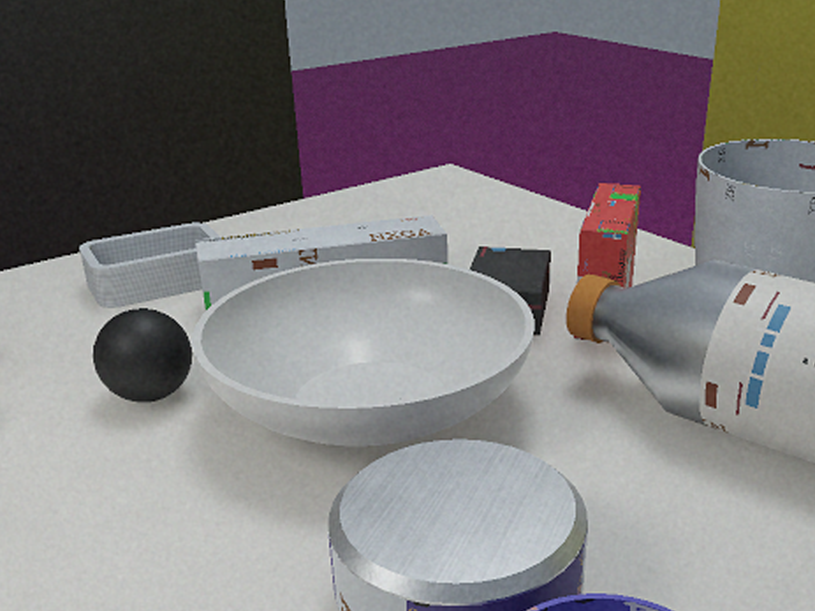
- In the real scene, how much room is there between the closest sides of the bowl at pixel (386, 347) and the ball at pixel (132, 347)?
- approximately 1.3 cm
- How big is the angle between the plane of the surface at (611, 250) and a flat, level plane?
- approximately 90°
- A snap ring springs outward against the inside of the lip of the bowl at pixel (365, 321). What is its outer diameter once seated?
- approximately 14.0 cm
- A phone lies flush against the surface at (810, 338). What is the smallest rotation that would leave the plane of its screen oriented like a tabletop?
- approximately 43°
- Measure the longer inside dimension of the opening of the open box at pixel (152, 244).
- approximately 6.5 cm
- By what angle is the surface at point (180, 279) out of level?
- approximately 90°
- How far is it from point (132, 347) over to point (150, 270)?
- approximately 13.2 cm
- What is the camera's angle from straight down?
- approximately 65°
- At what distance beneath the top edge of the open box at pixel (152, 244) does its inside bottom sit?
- approximately 1.8 cm
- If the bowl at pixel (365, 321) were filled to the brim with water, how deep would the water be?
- approximately 3.9 cm
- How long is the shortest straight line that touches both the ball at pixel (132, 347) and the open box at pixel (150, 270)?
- approximately 8.9 cm
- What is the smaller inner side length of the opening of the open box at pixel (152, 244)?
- approximately 3.8 cm
